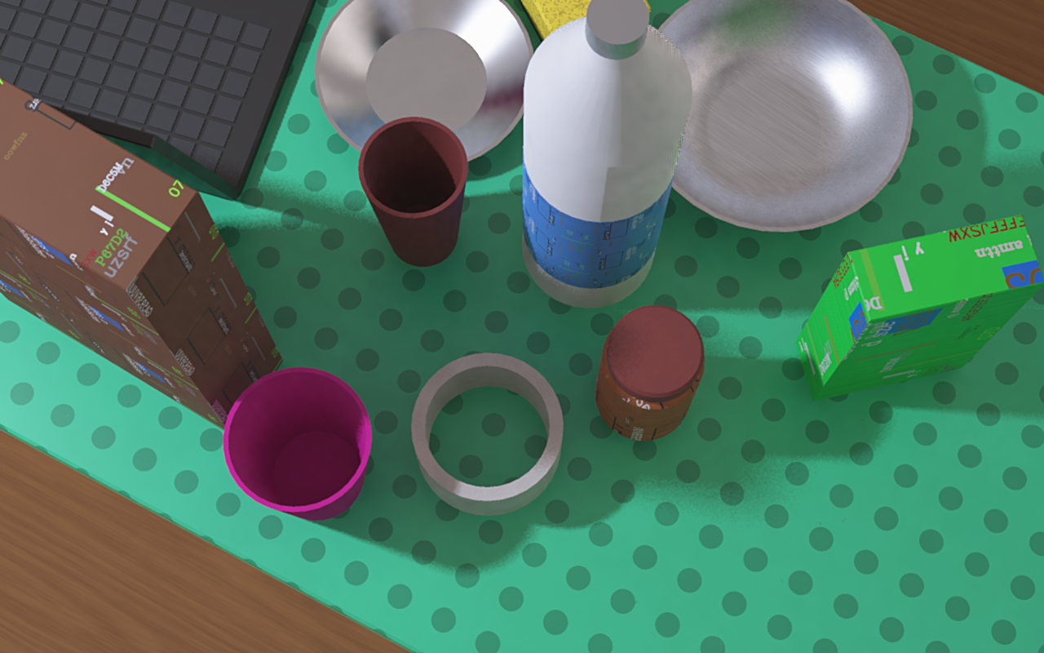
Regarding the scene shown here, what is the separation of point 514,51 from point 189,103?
0.728 feet

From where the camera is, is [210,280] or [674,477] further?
[674,477]

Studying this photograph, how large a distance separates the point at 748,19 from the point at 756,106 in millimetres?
59

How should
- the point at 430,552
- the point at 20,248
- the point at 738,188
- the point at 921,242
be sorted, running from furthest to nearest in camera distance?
the point at 738,188 → the point at 430,552 → the point at 921,242 → the point at 20,248

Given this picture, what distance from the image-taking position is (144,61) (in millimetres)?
1068

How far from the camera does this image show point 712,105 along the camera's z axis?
1068 mm

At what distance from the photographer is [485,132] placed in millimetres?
1049

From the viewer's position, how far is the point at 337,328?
40.30 inches

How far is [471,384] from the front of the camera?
100.2cm

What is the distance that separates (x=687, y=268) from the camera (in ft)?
3.40

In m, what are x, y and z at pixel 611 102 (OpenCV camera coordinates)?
(0.044, -0.111, 0.778)

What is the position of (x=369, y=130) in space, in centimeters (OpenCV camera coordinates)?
(-10.2, -13.2, 105.4)

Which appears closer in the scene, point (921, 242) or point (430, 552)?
point (921, 242)

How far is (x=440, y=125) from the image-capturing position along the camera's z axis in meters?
0.94

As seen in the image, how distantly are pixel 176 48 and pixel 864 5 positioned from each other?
4.248 feet

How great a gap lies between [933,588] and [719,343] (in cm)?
20.3

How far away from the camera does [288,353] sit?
1.02 metres
